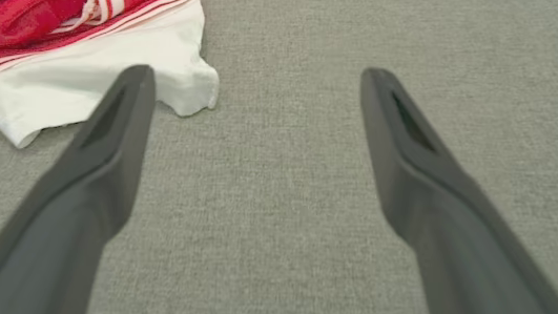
Input: Who's farther from the camera here, point (x=146, y=308) or point (x=192, y=81)?
Output: Point (x=192, y=81).
Input: Which is closer to the camera if you compare point (x=198, y=215) and point (x=102, y=162)?
Output: Point (x=102, y=162).
Input: Tell me the distance between the camera and point (x=378, y=256).
Output: 22.3 centimetres.
Input: Distance from point (x=190, y=9) to point (x=102, y=162)?
Output: 24.6 centimetres.
Input: Point (x=549, y=80) closer than 50 centimetres to the lens? Return a boolean.
Output: True
Input: Point (x=190, y=9) — depth?
Output: 30.7 centimetres.
Input: Checking: how far is point (x=192, y=81) from point (x=146, y=308)?
Output: 10.7 centimetres.
